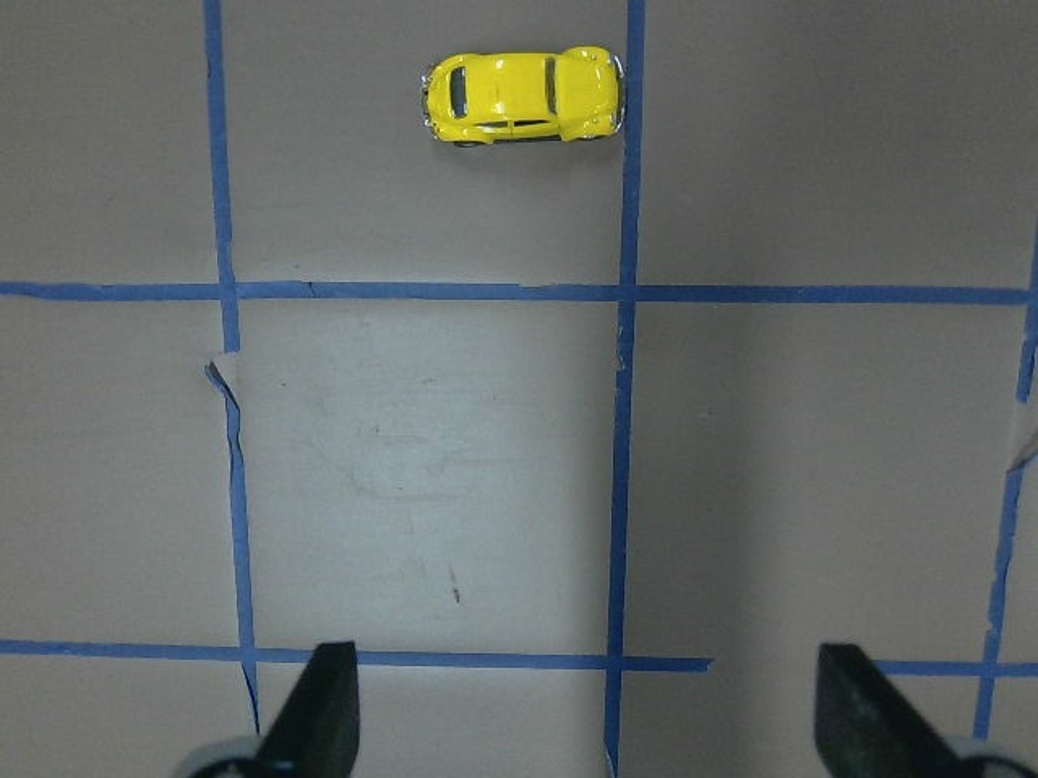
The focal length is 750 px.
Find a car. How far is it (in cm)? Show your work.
Pixel: (524, 96)
Edges: (421, 102), (624, 91)
Size in the image = sqrt((624 - 421)^2 + (102 - 91)^2) = 203 px
Real size ≈ 11.3 cm
Distance from the camera = focal length * real size / size in the image = 750 * 11.3 / 203 = 41.7 cm
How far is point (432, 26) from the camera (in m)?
0.43
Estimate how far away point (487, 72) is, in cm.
40.1
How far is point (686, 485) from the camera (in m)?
0.47
